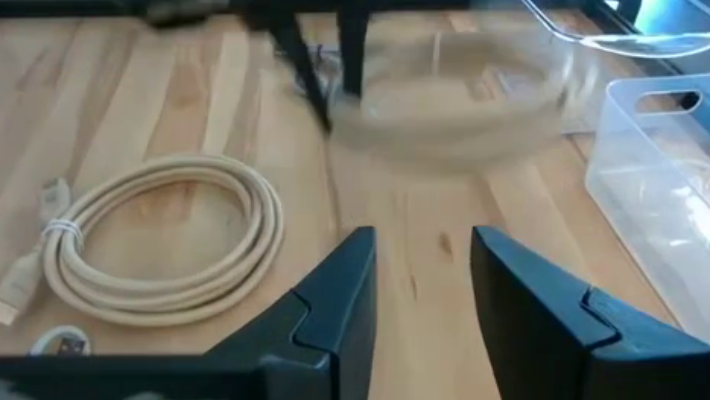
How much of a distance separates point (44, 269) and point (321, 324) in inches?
11.20

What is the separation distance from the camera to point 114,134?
409 mm

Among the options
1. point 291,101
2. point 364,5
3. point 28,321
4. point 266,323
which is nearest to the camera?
point 266,323

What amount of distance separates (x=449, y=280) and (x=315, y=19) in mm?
382

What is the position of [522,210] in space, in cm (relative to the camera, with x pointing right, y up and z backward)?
(12.3, -0.8, -35.4)

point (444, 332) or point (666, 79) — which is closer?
point (444, 332)

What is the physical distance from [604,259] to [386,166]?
169mm

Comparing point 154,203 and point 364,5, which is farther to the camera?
point 154,203

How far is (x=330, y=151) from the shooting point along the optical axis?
1.310 ft

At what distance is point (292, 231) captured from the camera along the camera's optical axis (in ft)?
1.11

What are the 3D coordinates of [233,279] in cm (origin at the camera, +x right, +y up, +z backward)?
(-7.2, -4.7, -30.3)

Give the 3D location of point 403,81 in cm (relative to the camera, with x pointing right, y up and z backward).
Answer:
(4.8, 11.7, -47.7)

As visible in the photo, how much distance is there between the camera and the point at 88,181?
0.37m

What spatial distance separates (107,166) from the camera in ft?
1.25

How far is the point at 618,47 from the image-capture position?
0.34 m

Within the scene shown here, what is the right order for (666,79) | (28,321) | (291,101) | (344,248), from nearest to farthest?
(344,248) < (28,321) < (666,79) < (291,101)

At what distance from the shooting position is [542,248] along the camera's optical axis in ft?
1.08

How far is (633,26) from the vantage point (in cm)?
51.8

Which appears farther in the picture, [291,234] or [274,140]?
[274,140]

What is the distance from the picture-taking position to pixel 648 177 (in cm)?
31.7

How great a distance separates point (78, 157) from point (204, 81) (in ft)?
0.44

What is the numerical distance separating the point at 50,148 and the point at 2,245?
99mm

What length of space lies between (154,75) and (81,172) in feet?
0.45
